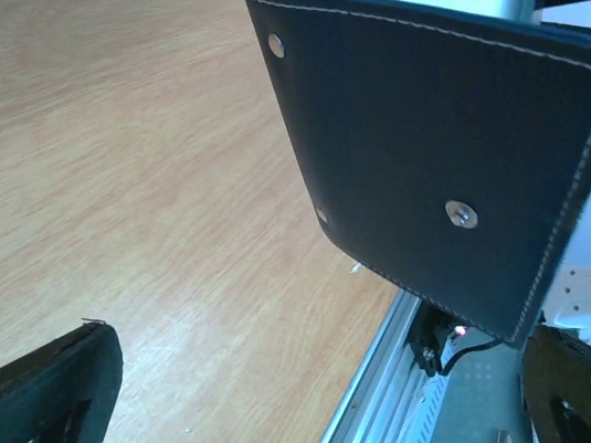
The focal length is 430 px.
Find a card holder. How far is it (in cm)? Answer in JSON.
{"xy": [452, 135], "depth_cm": 9.3}
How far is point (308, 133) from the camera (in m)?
0.12
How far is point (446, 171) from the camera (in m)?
0.10
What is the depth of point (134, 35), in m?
0.27
